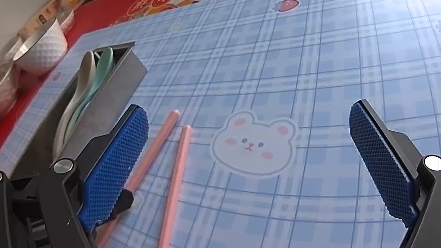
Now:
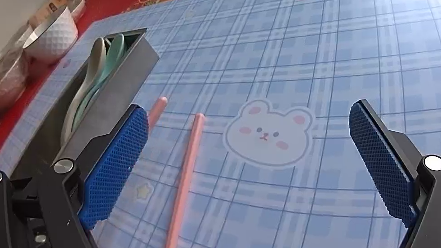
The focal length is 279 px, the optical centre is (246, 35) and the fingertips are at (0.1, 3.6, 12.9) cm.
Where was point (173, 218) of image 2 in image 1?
[163, 227]
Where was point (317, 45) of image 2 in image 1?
[300, 57]
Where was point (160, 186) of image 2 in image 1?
[150, 196]
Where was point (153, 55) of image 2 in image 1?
[142, 69]
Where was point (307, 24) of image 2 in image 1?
[291, 37]
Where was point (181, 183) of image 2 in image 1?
[171, 192]
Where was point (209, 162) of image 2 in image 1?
[197, 172]
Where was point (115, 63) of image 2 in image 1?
[105, 76]
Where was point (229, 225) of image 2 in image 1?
[218, 232]
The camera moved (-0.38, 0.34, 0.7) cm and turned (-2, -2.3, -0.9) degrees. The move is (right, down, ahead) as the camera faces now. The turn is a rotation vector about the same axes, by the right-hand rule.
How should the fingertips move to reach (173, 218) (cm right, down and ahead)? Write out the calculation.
Match in image 1: (163, 227)
Lens distortion: too large to triangulate
Depth by eye ≈ 15.0 cm
Right of the camera ≈ -4.8 cm
Down from the camera ≈ 12.1 cm
From the fingertips = (right, down, depth) − fingertips = (-4.8, 12.1, 15.0) − (0.1, 3.6, 12.9) = (-4.9, 8.5, 2.1) cm
Between the fingers? no
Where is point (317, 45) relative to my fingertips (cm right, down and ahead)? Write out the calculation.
Match in image 1: (300, 57)
Lens distortion: small
With the camera's turn undone = (300, 57) rotated by (2, 2.3, 0.9) degrees = (311, 48)
Disparity in x = 311 − 317 = -6 px, too small to triangulate
Depth by eye ≈ 23.1 cm
Right of the camera = (x − centre x) × depth / focal length = (317 − 246) × 23.1 / 279 = 5.9 cm
Down from the camera = (y − centre y) × depth / focal length = (45 − 35) × 23.1 / 279 = 0.8 cm
From the fingertips = (right, down, depth) − fingertips = (5.9, 0.8, 23.1) − (0.1, 3.6, 12.9) = (5.8, -2.8, 10.2) cm
Between the fingers? no
